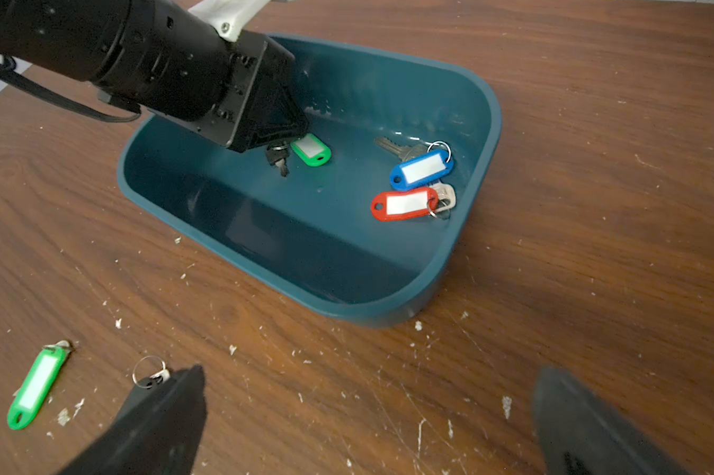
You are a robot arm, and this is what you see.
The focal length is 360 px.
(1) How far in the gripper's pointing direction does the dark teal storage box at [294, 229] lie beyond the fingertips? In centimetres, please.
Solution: 17.1
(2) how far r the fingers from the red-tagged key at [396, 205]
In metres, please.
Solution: 0.170
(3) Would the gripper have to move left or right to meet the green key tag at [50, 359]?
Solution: left
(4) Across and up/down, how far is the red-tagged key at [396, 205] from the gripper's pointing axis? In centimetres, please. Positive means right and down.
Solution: [3.0, 3.8]
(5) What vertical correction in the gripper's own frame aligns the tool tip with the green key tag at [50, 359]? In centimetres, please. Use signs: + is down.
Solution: 13.1
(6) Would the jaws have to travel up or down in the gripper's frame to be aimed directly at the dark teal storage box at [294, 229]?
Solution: down
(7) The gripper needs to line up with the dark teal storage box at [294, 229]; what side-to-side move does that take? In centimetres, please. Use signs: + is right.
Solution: -4.7
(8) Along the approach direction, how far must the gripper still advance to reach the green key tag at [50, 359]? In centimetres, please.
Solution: 11.4
